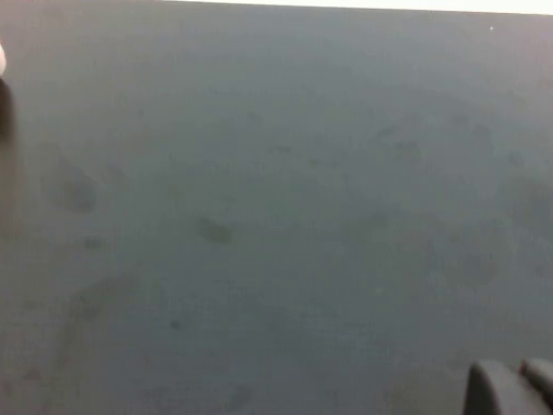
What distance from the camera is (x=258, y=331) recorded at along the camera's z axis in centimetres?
31.3

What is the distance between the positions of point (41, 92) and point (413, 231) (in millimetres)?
271

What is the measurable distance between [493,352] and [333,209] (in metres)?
0.12

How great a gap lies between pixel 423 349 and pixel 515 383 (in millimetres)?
216

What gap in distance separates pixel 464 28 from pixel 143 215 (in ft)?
1.25

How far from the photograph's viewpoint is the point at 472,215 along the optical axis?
39.8 centimetres

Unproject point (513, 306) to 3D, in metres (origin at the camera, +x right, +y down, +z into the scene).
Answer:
(0.122, 0.051, 0.344)

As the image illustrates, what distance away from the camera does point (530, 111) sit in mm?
503

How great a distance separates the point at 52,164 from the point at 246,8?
27.8 cm

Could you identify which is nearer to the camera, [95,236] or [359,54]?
[95,236]

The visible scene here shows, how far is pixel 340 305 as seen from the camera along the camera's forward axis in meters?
0.33

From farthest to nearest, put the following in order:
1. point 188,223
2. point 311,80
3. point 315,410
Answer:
point 311,80
point 188,223
point 315,410

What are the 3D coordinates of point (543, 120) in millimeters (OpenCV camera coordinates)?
(196, -63, 495)

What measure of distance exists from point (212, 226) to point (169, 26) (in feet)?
0.84

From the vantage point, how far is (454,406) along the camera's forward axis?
0.957 feet

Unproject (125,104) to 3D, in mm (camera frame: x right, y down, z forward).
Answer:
(-105, -72, 457)

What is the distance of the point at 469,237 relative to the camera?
383 mm

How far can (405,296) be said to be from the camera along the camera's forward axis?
341 millimetres

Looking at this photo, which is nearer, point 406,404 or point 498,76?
point 406,404

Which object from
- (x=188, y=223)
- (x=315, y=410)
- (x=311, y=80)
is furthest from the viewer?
(x=311, y=80)

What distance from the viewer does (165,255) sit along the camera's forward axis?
13.61 inches

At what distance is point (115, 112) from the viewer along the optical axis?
44.7cm

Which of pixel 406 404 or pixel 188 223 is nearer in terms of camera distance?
pixel 406 404
